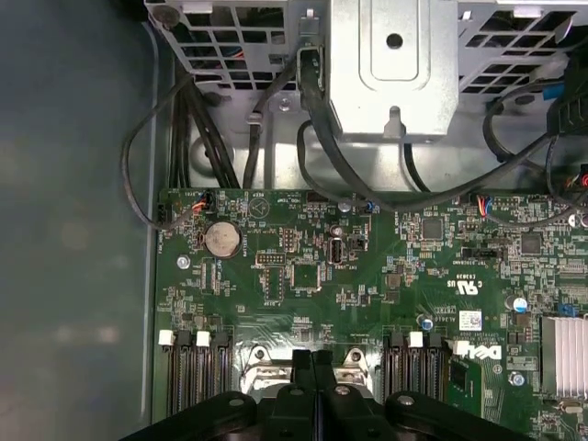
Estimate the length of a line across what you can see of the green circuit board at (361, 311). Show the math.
Physical size ≈ 22.5 cm
Opposite edges: (155, 302), (541, 319)
Apparent size = √((541 - 155)² + (319 - 302)²) = 386 px
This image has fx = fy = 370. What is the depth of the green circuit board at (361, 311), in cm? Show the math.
Distance = focal length × physical size / apparent size = 370 × 22.5 / 386 = 21.6 cm
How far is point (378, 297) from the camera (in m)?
0.21
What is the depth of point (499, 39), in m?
0.16
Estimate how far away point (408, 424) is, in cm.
10.1
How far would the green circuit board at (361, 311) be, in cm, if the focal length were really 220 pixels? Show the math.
Distance = focal length × physical size / apparent size = 220 × 22.5 / 386 = 12.8 cm
